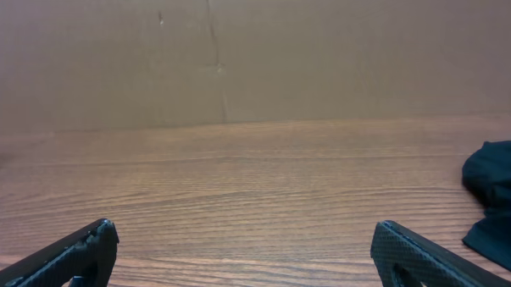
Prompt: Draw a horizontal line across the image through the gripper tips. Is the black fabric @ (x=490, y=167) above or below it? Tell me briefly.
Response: The black fabric @ (x=490, y=167) appears above the gripper tips in the image.

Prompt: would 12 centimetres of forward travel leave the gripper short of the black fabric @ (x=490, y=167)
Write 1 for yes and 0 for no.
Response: 1

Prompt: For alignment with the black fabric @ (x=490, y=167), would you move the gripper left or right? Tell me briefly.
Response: Measured against the claw, the black fabric @ (x=490, y=167) lies right.

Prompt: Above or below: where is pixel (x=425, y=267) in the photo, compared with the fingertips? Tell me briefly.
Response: In the photo, pixel (x=425, y=267) is below the fingertips.

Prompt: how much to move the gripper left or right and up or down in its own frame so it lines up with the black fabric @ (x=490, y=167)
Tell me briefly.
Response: Go 31.6 centimetres to the right and 11.4 centimetres down.

